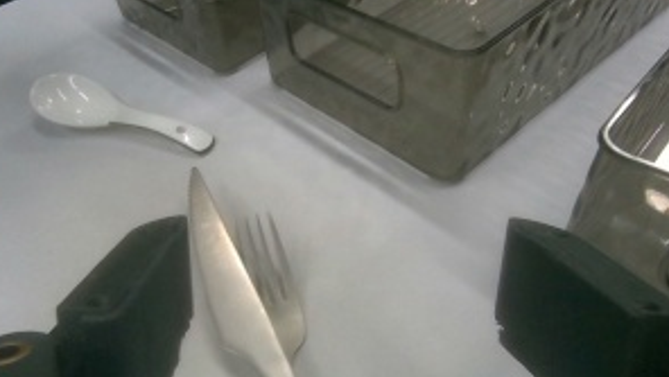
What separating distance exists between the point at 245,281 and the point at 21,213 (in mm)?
154

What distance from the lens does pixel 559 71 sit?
27.4cm

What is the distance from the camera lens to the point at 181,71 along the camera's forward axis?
1.152ft

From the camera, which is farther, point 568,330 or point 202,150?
point 202,150

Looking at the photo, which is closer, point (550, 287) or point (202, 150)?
point (550, 287)

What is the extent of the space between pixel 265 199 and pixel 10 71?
0.263 m

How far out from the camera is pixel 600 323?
7.4cm

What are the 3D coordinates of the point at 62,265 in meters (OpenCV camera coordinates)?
(-0.138, 0.039, 0.237)

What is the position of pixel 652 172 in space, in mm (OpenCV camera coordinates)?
(94, -4, 153)

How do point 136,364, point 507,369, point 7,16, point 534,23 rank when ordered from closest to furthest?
point 136,364
point 507,369
point 534,23
point 7,16

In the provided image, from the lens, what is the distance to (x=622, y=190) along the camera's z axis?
163 mm

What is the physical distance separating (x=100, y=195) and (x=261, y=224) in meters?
0.099

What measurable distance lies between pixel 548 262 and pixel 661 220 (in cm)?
9.9

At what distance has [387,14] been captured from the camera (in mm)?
378

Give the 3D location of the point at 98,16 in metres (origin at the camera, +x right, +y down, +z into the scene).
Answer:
(-0.205, -0.149, 0.418)

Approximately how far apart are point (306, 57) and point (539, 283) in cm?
22.2

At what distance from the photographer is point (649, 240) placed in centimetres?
16.7

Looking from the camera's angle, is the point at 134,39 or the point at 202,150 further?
the point at 134,39

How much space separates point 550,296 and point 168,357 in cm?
6.7

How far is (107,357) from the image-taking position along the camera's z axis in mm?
63

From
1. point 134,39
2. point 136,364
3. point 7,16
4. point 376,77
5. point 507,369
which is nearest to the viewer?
point 136,364

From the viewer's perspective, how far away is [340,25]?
24.4cm

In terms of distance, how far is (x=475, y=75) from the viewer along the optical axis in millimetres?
210
